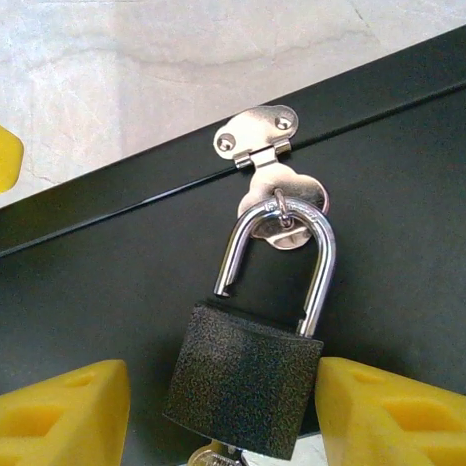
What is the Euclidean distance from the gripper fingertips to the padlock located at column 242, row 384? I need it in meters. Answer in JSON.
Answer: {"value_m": 0.005}
